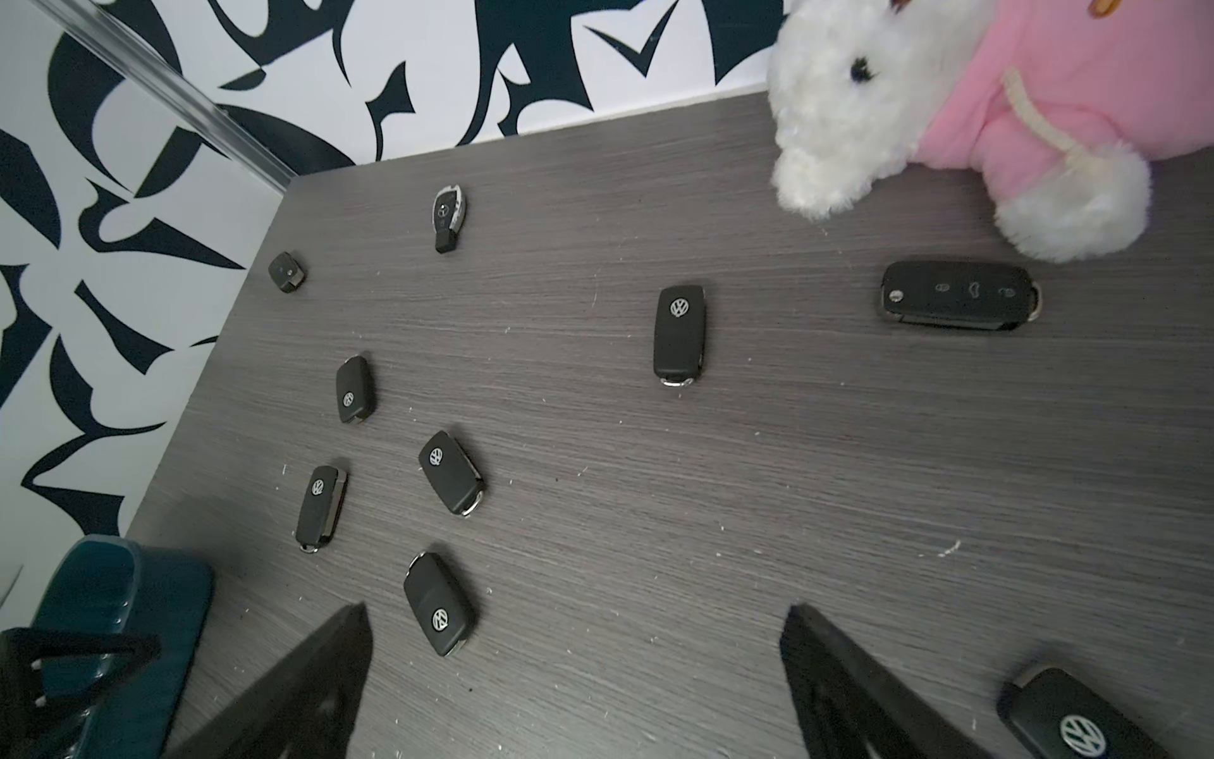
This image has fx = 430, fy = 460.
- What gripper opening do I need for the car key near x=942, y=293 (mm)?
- 36 millimeters
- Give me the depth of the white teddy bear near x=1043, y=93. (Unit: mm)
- 212 millimeters
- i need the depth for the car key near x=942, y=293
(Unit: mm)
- 240 millimeters
